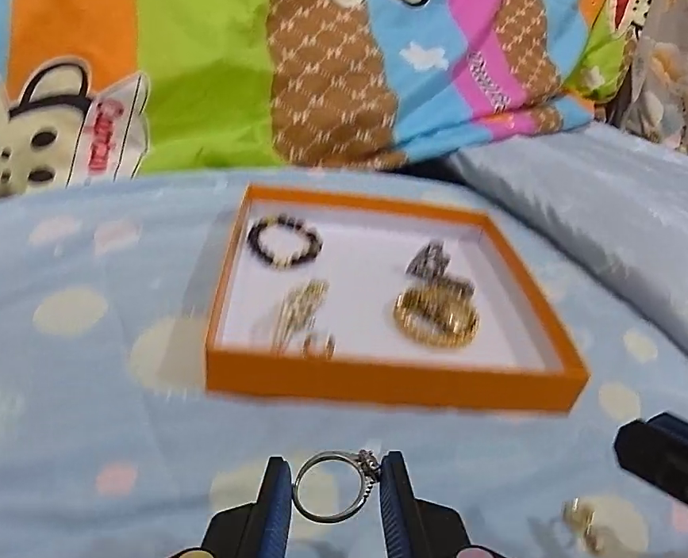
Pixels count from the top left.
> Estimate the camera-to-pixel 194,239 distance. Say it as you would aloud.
three hundred fifty-five millimetres
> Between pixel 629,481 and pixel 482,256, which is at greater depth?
pixel 482,256
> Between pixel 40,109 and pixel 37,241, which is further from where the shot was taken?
pixel 40,109
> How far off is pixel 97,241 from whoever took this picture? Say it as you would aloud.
three hundred thirty-three millimetres
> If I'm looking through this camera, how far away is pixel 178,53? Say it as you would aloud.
four hundred forty-one millimetres
